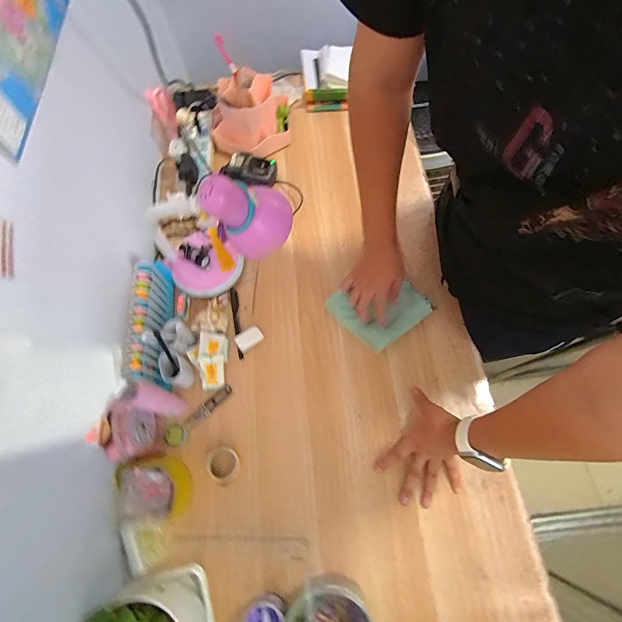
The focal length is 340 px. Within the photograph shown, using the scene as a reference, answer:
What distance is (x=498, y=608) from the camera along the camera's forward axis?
1.543 feet

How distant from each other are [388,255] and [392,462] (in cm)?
32.4

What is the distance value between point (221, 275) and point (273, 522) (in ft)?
1.413

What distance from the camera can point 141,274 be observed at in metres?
0.594

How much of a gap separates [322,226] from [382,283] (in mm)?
237

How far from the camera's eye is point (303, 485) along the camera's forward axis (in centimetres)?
53.3

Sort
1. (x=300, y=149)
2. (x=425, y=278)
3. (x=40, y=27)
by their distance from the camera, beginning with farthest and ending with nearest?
(x=300, y=149) → (x=425, y=278) → (x=40, y=27)

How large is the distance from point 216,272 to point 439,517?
55.8cm

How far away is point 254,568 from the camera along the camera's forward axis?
495mm

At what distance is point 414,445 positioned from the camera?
1.757 ft

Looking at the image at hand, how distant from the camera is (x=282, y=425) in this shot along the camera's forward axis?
57.3 centimetres

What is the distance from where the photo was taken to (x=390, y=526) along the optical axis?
1.656 feet

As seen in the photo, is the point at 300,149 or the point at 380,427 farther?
the point at 300,149

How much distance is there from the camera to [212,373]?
0.596 meters

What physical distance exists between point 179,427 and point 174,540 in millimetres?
158

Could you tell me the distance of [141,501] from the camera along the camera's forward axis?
0.481m

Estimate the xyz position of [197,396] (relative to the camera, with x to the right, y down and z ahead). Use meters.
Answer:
(-0.201, 0.151, 0.603)

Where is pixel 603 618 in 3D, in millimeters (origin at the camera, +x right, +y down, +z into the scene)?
(441, 465, 513)

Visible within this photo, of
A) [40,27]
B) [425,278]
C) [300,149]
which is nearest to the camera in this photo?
[40,27]

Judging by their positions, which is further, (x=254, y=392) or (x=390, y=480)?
(x=254, y=392)

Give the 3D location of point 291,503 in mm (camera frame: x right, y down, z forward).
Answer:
(-30, 299, 527)

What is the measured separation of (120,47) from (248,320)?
1.971 ft
